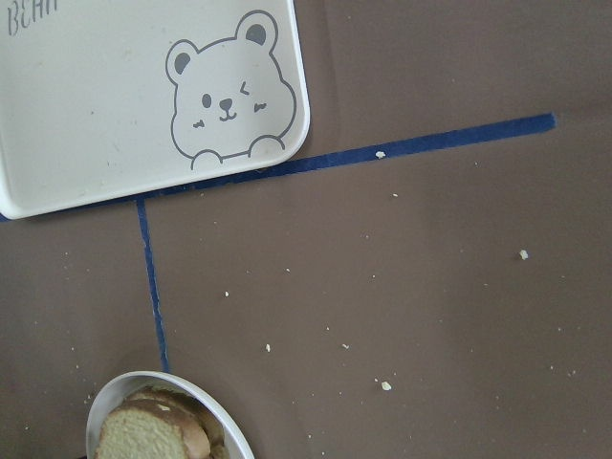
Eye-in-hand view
[request] In terms of distance from the camera, by what margin does the point at (x=82, y=245) exceed the point at (x=382, y=410)?
A. 19 cm B. 12 cm
[reply] B
[request] In terms of distance from the camera, by what margin does the point at (x=32, y=215) exceed the point at (x=597, y=358)?
A. 34 cm B. 19 cm
[reply] B
[request] In terms of distance from the camera, by what margin does the point at (x=133, y=283) exceed the point at (x=385, y=18)?
A. 79 cm B. 13 cm C. 43 cm D. 24 cm
[reply] B
[request] Guess how far the point at (x=382, y=93) is from the lens.
A. 40 cm B. 29 cm
[reply] B
[request] how far apart the point at (x=32, y=215) and the point at (x=133, y=283)
A. 14 cm B. 20 cm
[reply] A
[request] How far would I have to move to get from the point at (x=385, y=18) to the point at (x=382, y=93) in a straight line?
A. 3 cm B. 5 cm
[reply] B
